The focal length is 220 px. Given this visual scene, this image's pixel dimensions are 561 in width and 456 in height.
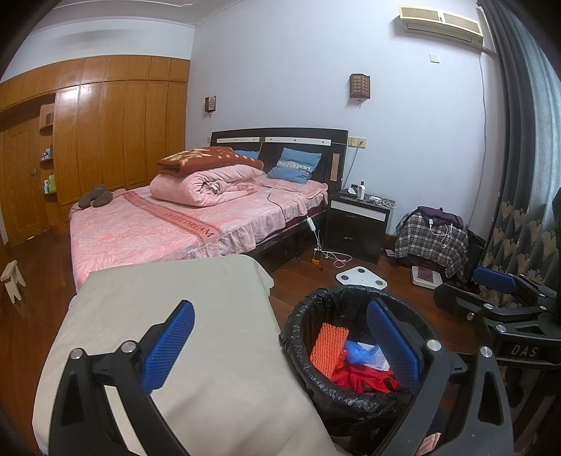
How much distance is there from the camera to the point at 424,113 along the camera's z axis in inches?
50.37

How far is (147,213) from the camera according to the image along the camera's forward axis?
1172mm

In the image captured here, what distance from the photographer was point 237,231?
1.11 metres

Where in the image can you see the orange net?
[328, 347]

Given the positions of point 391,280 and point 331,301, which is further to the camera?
point 391,280

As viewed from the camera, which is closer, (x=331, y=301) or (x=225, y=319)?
(x=225, y=319)

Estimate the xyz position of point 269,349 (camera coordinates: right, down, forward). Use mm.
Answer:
(-22, 206, 366)

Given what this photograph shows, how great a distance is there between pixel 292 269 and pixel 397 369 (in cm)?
145.7

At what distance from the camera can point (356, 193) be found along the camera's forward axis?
1729 mm

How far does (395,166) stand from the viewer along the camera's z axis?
1.59 m

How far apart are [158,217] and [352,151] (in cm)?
166.4

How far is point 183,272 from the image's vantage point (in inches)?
22.28

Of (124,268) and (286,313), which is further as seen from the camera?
(286,313)

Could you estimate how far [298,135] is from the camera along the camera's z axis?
198.6 cm

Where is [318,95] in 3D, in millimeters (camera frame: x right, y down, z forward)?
(376, -1415, 1749)

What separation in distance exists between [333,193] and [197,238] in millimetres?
1261

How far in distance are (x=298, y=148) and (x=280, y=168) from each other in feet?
1.03

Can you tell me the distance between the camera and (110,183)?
234.7cm
